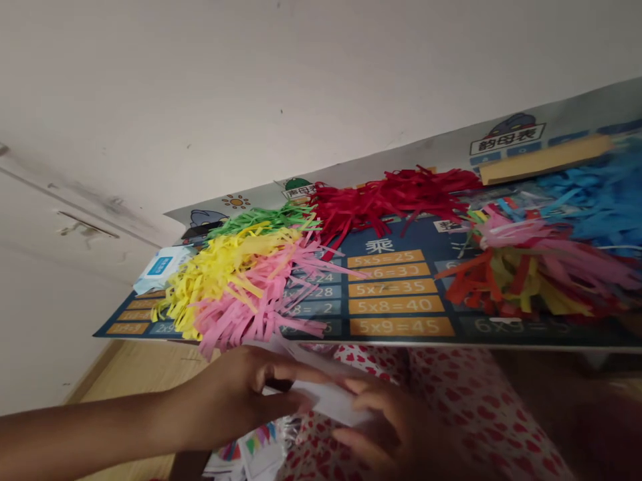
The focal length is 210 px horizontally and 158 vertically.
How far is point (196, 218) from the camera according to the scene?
30.28 inches

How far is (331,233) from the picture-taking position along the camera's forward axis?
1.653ft

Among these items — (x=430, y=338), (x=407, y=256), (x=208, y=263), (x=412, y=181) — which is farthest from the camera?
(x=208, y=263)

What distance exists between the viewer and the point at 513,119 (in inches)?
16.72

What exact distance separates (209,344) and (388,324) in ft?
1.06

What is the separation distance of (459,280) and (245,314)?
1.201 feet

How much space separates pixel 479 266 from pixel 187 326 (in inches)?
21.45

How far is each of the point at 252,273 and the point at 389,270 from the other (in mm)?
275

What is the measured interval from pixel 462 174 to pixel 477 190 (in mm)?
76

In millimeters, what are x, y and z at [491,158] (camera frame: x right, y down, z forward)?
(392, -251, 496)

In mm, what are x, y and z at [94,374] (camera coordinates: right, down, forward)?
(-1551, 1217, 1398)

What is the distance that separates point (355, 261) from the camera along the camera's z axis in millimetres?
424

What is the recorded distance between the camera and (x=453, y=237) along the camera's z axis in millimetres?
389

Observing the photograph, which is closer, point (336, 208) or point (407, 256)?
point (407, 256)

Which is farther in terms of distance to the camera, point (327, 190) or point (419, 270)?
point (327, 190)

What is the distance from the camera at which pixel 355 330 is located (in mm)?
323

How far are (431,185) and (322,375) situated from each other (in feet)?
1.68

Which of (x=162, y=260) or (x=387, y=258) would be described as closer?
(x=387, y=258)

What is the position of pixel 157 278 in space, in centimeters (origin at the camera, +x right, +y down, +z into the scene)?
(-43.6, 13.4, 54.9)

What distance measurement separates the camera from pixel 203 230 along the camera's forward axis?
2.728 feet

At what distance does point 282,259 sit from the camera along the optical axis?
456mm

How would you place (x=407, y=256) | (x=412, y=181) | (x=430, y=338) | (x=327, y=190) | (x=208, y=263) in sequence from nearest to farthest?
1. (x=430, y=338)
2. (x=407, y=256)
3. (x=412, y=181)
4. (x=208, y=263)
5. (x=327, y=190)

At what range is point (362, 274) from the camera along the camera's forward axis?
0.39m
